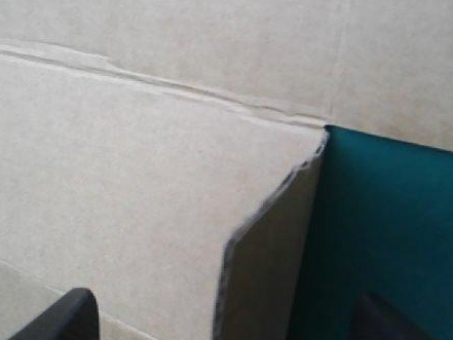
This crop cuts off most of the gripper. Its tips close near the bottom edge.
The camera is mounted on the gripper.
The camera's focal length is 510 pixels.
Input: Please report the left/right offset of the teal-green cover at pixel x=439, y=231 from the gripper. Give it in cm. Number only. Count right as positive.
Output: +6.0
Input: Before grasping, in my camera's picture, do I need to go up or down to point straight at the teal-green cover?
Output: up
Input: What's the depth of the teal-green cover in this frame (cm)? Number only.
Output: 14.1
